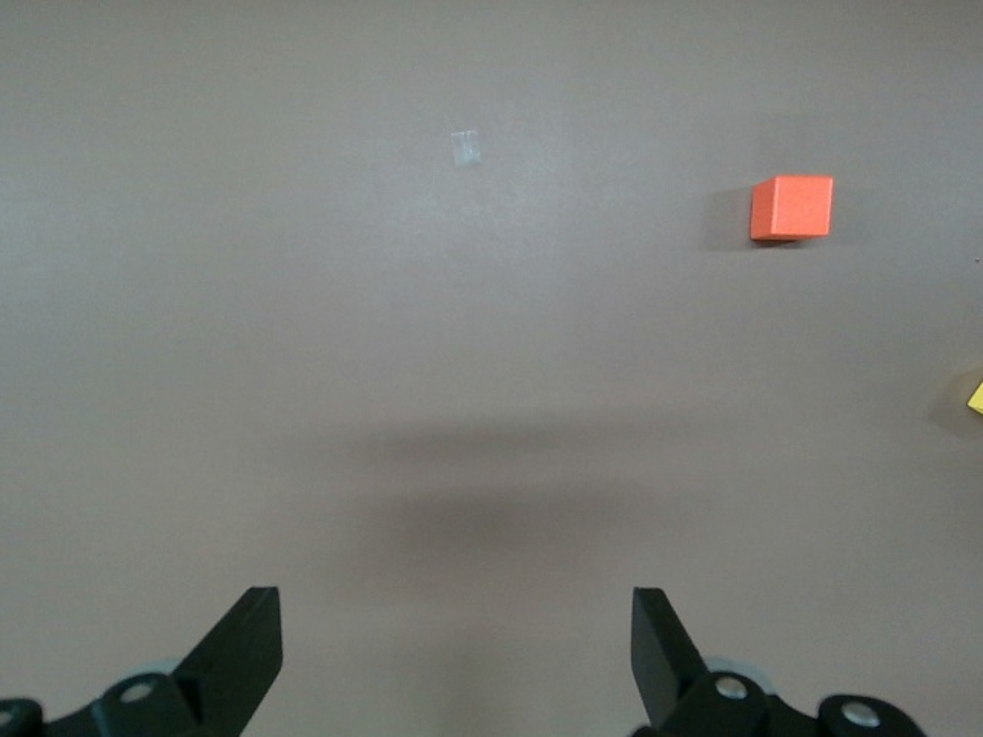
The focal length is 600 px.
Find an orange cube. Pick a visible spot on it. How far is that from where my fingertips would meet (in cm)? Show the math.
Where the fingertips would meet: pixel (458, 600), depth ≈ 16.4 cm
Orange cube: pixel (791, 208), depth ≈ 50.6 cm
Forward = object depth - fingertip depth = 50.6 - 16.4 = 34.2 cm
Right of the fingertips ≈ 26.3 cm
Down from the fingertips ≈ -20.6 cm
Total distance = sqrt(forward^2 + right^2 + down^2) = sqrt(34.2^2 + 26.3^2 + (-20.6)^2) = 47.8 cm
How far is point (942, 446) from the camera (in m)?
0.576
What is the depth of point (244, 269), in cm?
56.3
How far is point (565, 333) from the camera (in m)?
0.567
